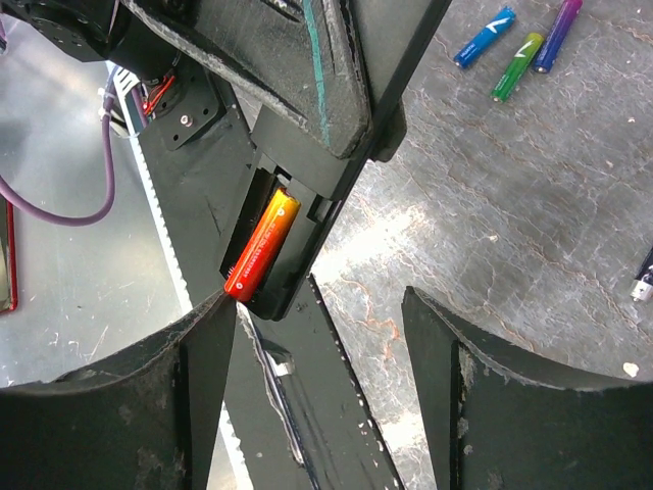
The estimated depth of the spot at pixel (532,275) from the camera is 24 cm.
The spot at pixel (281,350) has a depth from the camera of 31 cm.
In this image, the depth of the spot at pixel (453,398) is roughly 9 cm.
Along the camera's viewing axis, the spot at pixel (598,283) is 22 cm out.
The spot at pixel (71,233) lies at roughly 44 cm from the camera.
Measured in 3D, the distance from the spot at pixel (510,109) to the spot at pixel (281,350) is 23 cm.
